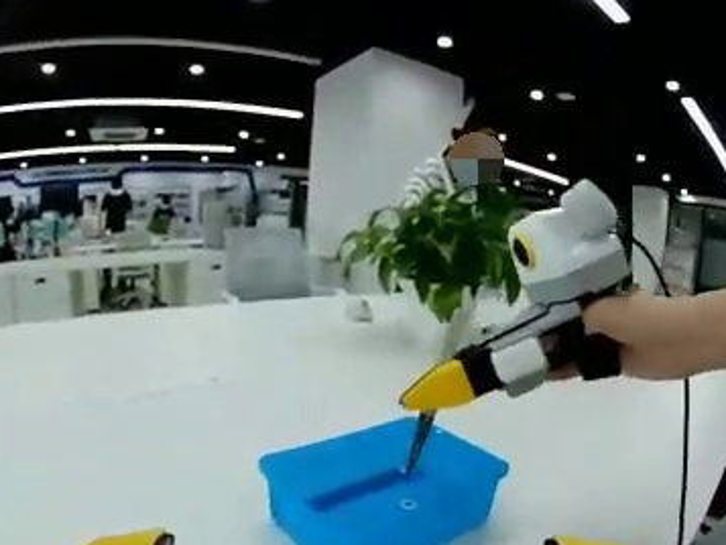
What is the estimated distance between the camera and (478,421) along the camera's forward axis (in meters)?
0.506

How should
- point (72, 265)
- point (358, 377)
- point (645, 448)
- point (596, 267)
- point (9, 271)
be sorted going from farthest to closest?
1. point (72, 265)
2. point (9, 271)
3. point (358, 377)
4. point (645, 448)
5. point (596, 267)

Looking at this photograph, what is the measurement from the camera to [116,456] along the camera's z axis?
359 mm

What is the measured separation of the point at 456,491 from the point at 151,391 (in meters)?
0.429

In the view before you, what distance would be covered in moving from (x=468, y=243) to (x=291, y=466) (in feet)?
1.797

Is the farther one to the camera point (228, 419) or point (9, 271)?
point (9, 271)

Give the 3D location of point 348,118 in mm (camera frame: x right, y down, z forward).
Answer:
(-118, -1303, 3468)

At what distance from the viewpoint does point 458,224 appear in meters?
0.758

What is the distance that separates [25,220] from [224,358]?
5.166m

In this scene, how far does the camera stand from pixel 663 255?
4.873 metres

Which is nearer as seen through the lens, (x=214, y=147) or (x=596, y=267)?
(x=596, y=267)

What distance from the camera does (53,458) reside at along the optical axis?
329mm

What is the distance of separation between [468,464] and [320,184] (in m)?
3.629

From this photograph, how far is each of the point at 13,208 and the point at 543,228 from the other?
5651mm

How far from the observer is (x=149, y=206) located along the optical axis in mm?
4798

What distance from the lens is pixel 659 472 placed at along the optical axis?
358 millimetres

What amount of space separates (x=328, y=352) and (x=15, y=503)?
22.78 inches

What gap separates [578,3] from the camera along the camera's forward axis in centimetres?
229.7

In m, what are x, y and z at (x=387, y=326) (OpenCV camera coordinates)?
(0.058, 0.126, 1.001)

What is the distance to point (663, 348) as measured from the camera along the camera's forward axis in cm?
23.2

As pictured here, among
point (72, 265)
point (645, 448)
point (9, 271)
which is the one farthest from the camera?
point (72, 265)

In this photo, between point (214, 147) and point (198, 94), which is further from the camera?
point (214, 147)

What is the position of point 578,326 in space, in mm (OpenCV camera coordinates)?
(141, 32, 254)
